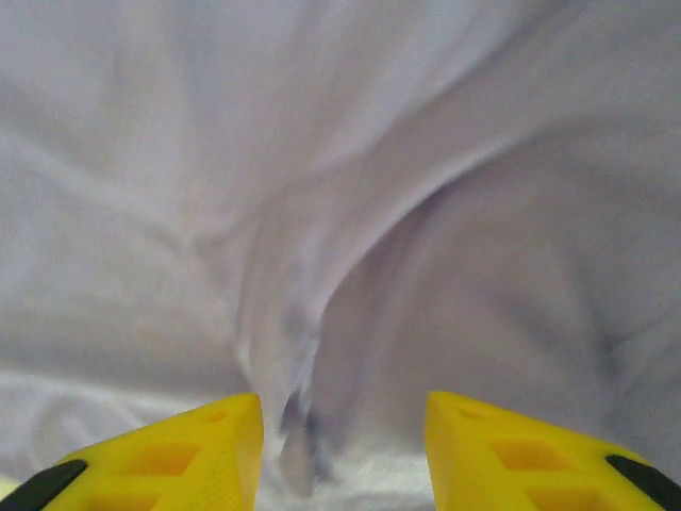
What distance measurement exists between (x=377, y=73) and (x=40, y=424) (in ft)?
0.833

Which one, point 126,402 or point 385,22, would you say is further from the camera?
point 126,402

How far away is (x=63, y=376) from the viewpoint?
220 mm

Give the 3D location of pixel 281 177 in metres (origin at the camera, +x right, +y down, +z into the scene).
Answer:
(-0.022, -0.032, 0.168)

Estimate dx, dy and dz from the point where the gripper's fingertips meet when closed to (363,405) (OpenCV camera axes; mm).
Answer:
(11, 30, 89)

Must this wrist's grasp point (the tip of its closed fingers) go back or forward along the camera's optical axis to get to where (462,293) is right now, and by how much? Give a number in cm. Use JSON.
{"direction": "forward", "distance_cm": 7.0}

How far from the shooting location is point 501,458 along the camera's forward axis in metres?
0.072

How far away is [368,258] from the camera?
0.168 metres

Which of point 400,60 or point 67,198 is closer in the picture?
point 400,60

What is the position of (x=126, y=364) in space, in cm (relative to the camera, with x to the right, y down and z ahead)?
(-10.5, 5.4, 20.7)

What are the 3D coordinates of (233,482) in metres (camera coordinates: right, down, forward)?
(-0.018, 0.040, 0.073)

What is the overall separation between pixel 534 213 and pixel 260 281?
4.40 inches

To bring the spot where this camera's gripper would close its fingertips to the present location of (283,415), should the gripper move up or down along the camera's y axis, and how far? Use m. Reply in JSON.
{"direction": "down", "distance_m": 0.038}

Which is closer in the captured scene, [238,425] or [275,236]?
[238,425]

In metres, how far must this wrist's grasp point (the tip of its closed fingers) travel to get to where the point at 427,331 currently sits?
0.084

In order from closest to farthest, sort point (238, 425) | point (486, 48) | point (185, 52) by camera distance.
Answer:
point (238, 425) < point (486, 48) < point (185, 52)

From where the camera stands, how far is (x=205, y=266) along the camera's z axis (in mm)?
184

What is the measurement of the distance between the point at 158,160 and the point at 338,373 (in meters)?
0.121

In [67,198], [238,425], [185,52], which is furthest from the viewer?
[67,198]

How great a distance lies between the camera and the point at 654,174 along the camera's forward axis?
0.139 meters

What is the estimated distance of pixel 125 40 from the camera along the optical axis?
0.172 m

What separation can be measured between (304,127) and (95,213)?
0.108 metres

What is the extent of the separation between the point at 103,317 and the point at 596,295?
21.6 cm

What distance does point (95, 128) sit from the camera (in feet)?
0.601

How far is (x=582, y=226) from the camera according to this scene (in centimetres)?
14.8

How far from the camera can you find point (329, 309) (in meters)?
0.176

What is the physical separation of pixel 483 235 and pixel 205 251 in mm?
115
